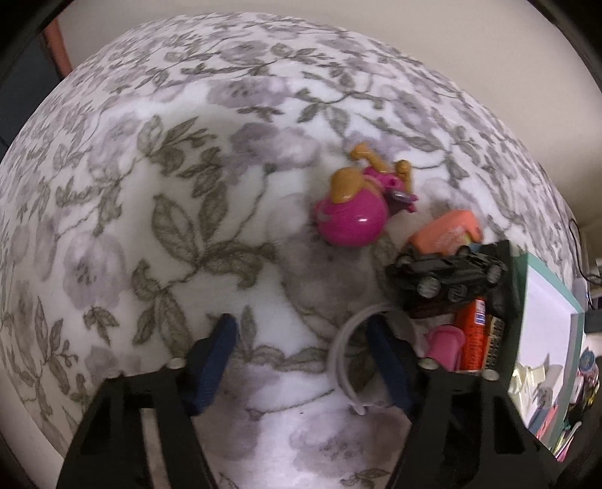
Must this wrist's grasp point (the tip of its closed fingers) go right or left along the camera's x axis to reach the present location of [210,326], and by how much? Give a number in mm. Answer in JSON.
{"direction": "left", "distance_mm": 48}

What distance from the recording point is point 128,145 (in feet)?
0.442

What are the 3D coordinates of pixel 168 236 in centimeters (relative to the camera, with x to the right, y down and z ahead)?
(-7.9, -1.3, 12.3)

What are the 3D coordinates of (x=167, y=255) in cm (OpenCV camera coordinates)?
(-7.8, -0.2, 12.0)

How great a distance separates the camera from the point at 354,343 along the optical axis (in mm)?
122

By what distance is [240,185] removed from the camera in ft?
0.449

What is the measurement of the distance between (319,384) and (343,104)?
0.211 metres

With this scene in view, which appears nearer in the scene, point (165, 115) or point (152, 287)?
point (152, 287)

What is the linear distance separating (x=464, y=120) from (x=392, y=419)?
0.328m

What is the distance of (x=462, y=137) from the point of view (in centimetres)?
18.5

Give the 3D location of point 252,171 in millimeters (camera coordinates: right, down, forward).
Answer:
(-31, -56, 140)

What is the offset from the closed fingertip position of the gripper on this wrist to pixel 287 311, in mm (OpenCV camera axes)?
(-7, -6, -9)

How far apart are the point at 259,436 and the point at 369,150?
178mm

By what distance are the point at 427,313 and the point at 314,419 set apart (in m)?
0.084

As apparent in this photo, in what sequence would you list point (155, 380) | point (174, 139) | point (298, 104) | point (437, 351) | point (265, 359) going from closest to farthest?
point (155, 380)
point (437, 351)
point (265, 359)
point (174, 139)
point (298, 104)

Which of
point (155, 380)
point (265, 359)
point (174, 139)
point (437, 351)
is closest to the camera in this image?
point (155, 380)

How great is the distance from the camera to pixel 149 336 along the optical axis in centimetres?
10.7

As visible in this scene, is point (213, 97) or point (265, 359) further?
point (213, 97)

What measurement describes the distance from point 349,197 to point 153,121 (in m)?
0.177

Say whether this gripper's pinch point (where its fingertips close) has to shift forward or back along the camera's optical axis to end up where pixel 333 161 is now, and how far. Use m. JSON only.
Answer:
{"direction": "forward", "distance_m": 0.019}

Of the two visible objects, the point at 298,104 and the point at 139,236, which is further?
the point at 298,104

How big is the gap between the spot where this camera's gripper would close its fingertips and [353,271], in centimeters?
4.2

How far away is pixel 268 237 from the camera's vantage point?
5.14 inches

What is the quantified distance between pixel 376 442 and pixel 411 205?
151mm

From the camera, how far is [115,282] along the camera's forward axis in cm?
11.1

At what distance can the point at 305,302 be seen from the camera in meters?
0.124

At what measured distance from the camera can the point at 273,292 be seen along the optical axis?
12.3 centimetres
